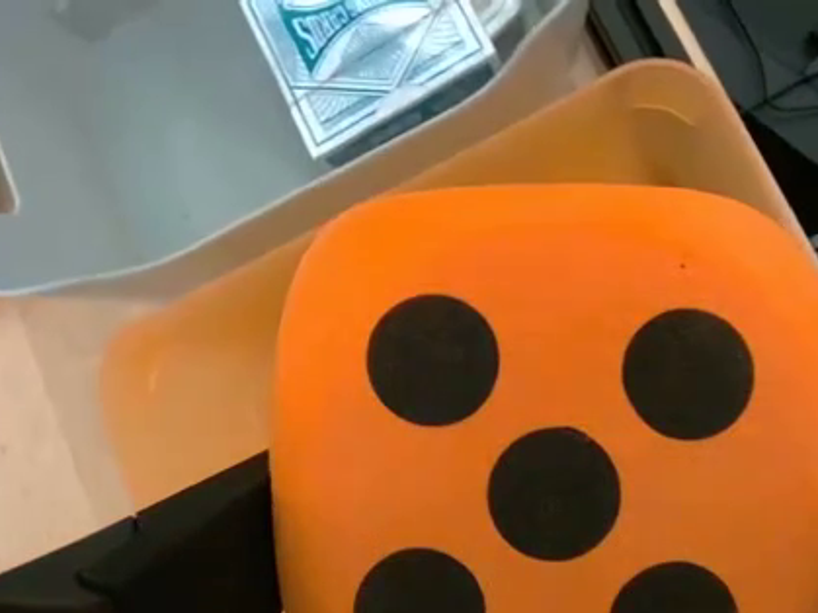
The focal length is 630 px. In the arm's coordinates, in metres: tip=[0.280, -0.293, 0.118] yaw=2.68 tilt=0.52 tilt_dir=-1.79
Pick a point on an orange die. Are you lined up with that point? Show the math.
Orange die: at (567, 487)
Where the gripper would land: (541, 462)
Offset right in the image ≈ 0.004 m
Offset up in the image ≈ -0.002 m
Image right, in the arm's axes = (cos(yaw), sin(yaw)) = (cos(2.68), sin(2.68)) = (-0.895, 0.445)
Image up, in the arm's axes = (-sin(yaw), cos(yaw)) = (-0.445, -0.895)
Move = offset right · image right + offset up · image up = 0.004 · (-0.895, 0.445) + (-0.002) · (-0.445, -0.895) = (-0.003, 0.004) m
Goal = tip + move = (0.280, -0.293) + (-0.003, 0.004) = (0.277, -0.289) m
Length of the move = √((-0.003)² + 0.004²) = 0.005 m
Lined up (within 0.02 m)? 0.005 < 0.02, so yes
